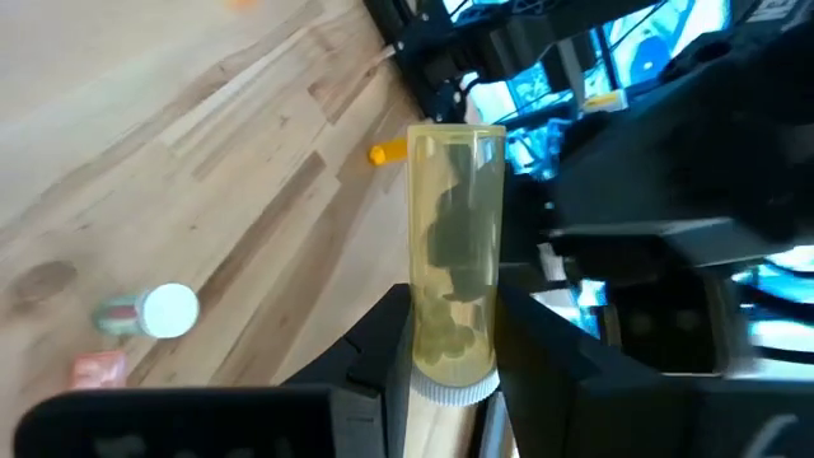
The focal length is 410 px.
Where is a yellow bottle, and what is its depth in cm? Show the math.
Pixel: (455, 158)
Opposite edges: (456, 125), (456, 403)
Size in pixels = 403 − 125 = 278 px
True size ≈ 6.5 cm
Distance = focal length × true size / size in pixels = 410 × 6.5 / 278 = 9.6 cm
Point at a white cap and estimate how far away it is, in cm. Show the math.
Pixel: (168, 304)
Opposite edges: (164, 285), (172, 337)
Size in pixels = √((172 − 164)² + (337 − 285)²) = 53 px
True size ≈ 2.6 cm
Distance = focal length × true size / size in pixels = 410 × 2.6 / 53 = 20.1 cm
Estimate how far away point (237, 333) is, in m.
0.293
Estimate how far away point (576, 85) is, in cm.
91.8
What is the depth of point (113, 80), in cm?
25.1
